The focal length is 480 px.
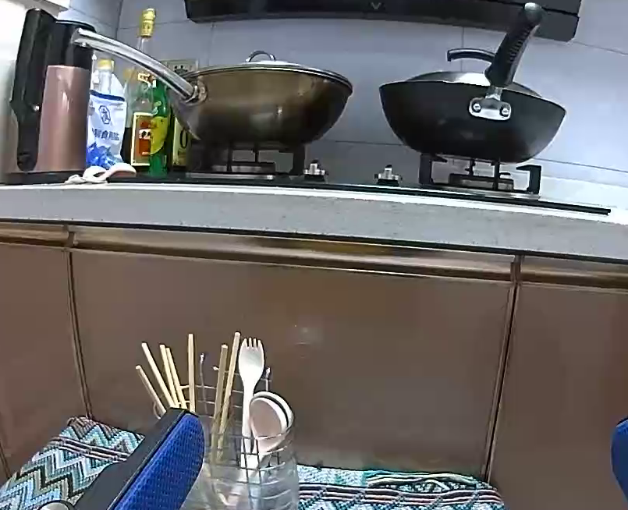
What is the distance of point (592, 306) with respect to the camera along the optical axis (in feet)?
1.59

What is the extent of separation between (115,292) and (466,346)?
44.0 centimetres

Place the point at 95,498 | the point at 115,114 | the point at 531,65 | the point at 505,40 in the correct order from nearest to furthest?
the point at 95,498 < the point at 505,40 < the point at 115,114 < the point at 531,65

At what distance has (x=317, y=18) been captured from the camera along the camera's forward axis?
1.01 metres

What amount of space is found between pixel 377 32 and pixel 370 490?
3.025ft

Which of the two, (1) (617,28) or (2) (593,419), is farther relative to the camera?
(1) (617,28)

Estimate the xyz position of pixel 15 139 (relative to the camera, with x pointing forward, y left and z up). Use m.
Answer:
(0.623, 0.467, 0.175)

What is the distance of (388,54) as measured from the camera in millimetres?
1008

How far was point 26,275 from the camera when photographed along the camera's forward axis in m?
0.61

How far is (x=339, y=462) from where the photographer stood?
57.8cm

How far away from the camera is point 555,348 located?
50.3cm

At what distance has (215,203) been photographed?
53.1 centimetres

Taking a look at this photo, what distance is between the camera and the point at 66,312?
23.97 inches

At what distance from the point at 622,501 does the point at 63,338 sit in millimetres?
840

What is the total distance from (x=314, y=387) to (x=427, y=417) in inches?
5.61

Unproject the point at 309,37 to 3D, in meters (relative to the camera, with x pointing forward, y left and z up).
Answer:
(1.033, 0.027, 0.499)

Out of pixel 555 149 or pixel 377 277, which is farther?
pixel 555 149

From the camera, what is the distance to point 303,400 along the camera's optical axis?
0.57 m

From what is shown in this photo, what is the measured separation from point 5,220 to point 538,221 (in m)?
0.71

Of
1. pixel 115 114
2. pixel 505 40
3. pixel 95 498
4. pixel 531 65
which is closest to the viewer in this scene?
pixel 95 498

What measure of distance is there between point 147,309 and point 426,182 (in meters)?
0.49

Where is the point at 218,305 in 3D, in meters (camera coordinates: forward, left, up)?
(0.561, 0.114, -0.058)

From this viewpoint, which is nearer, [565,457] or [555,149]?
[565,457]
